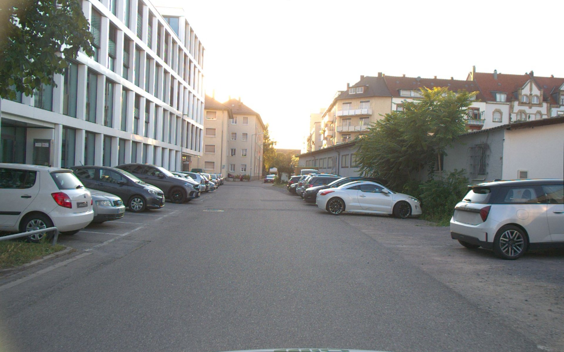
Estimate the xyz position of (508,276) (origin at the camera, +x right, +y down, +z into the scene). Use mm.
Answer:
(3423, 1525, 7329)

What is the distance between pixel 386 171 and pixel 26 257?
19106 millimetres

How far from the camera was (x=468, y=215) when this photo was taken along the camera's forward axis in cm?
972

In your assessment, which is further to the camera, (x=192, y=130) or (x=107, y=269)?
(x=192, y=130)

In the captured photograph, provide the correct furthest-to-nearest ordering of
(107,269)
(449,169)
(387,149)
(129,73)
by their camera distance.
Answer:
(129,73)
(387,149)
(449,169)
(107,269)

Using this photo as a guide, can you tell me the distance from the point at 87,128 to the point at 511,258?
935 inches

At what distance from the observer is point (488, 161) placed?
1692 centimetres

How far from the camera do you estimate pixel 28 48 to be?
8.41 m

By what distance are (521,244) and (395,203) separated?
9647mm

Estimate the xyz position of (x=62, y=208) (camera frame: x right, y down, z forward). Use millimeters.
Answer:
(-4426, 671, 9380)

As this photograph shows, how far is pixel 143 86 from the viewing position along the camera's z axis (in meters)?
36.9

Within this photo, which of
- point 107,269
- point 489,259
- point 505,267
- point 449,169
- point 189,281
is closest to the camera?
point 189,281

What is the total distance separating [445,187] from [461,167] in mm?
1168

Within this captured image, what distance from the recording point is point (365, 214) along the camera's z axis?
1875 cm

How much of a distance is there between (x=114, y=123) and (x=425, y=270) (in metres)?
27.9

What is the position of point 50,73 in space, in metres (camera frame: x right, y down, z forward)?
(-4.29, -1.72, 8.61)

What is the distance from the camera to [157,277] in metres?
6.94

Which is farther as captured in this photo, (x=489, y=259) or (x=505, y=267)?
(x=489, y=259)

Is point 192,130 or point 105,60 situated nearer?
point 105,60

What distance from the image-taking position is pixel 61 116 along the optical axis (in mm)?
23462

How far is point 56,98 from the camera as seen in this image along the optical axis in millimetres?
23023

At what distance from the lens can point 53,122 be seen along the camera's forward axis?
22694 millimetres

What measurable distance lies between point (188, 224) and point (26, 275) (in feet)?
23.6
